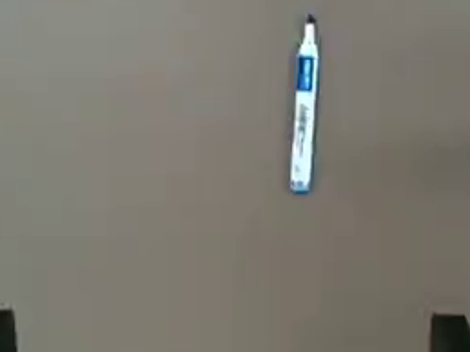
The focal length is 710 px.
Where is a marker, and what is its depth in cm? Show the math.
Position in the image: (307, 53)
Endpoints: (300, 193), (310, 17)
Size in the image = √((310 − 300)² + (193 − 17)²) = 176 px
Real size ≈ 13.7 cm
Depth = focal length × real size ÷ size in the image = 710 × 13.7 ÷ 176 = 55.3 cm
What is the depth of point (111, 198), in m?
0.57
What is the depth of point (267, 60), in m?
0.55
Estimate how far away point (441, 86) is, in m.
0.54
